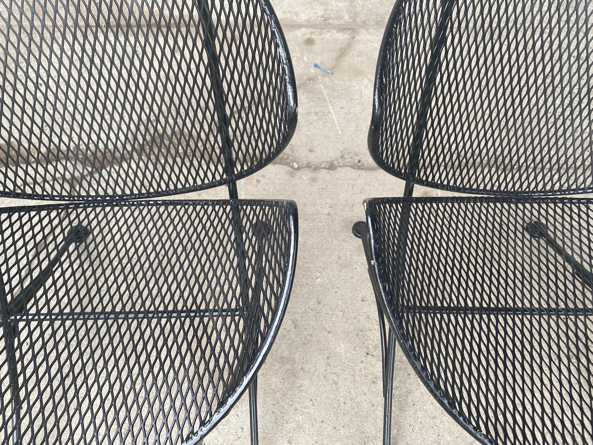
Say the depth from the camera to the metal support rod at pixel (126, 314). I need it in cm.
Seen from the camera, the metal support rod at pixel (126, 314) lies at a depth of 71.4 cm.
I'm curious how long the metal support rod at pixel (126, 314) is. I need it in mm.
The span of the metal support rod at pixel (126, 314) along its longest direction is 360 mm.
